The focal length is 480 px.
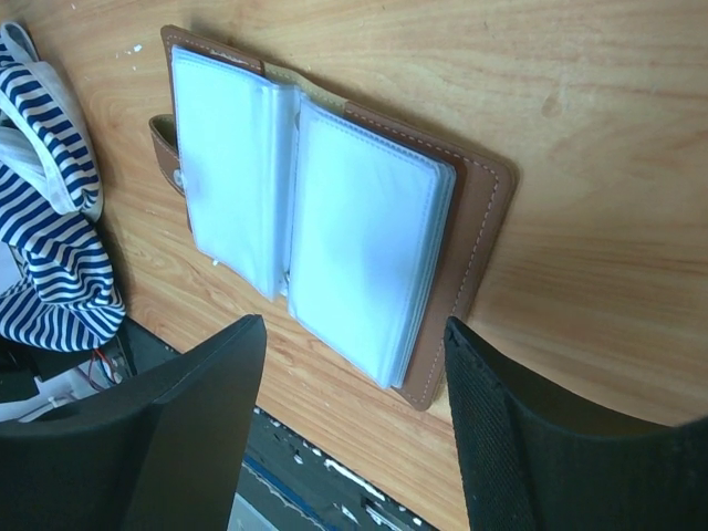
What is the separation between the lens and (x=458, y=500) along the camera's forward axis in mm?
197

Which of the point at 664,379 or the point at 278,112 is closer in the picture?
the point at 664,379

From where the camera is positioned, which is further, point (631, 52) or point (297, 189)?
point (297, 189)

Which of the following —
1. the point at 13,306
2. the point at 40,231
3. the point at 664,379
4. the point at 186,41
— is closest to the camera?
the point at 664,379

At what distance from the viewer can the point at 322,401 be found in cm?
24.5

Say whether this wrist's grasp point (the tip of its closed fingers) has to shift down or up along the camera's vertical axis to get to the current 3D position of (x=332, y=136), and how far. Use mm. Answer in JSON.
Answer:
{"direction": "up", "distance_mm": 60}

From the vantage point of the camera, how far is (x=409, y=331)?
0.166 metres

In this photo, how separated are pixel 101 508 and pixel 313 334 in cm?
16.5

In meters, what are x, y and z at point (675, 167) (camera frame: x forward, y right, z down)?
(0.099, 0.069, -0.021)

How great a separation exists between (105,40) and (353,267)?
0.202 metres

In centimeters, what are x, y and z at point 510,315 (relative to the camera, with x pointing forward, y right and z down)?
(14.4, 4.8, 1.5)

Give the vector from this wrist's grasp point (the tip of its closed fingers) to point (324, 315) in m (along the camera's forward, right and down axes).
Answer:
(0.044, -0.010, 0.002)

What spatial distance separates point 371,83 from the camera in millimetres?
147

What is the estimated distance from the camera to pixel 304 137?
16.1 cm

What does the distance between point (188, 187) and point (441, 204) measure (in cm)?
13.5

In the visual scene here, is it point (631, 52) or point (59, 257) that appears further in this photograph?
point (59, 257)

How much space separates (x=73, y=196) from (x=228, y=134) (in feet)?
0.568

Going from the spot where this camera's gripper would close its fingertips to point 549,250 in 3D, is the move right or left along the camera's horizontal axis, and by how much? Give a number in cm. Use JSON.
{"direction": "right", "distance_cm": 5.4}

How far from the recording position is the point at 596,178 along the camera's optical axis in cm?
11.1

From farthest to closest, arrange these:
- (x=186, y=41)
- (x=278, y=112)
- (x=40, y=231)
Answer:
(x=40, y=231) → (x=186, y=41) → (x=278, y=112)

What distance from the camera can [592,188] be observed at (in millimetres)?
113

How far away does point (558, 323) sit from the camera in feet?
0.437

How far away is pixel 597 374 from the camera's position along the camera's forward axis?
0.130 m

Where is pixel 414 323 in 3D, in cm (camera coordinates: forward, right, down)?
(16.4, 2.1, 2.0)

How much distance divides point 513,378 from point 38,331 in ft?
1.534

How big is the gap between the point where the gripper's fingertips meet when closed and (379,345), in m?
0.031
